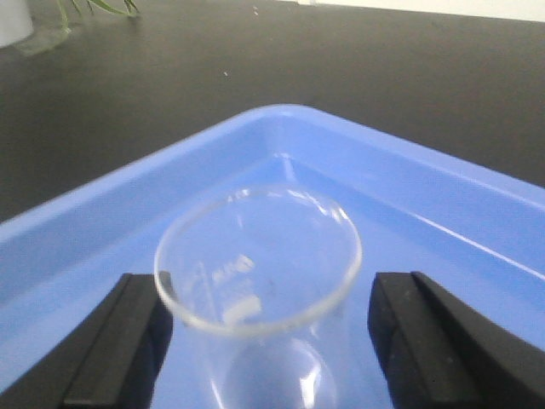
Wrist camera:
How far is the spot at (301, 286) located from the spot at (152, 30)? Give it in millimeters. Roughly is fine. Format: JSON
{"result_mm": 593}
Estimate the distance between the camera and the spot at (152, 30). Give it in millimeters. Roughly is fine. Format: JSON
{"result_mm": 665}
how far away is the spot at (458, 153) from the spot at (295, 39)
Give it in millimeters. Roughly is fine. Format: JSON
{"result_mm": 338}
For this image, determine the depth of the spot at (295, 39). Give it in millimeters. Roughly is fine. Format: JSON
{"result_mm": 572}
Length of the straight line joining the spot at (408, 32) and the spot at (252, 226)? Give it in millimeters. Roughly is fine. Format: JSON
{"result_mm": 473}
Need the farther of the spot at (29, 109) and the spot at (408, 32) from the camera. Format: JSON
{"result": "spot at (408, 32)"}
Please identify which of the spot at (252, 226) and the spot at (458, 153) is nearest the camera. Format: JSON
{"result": "spot at (252, 226)"}
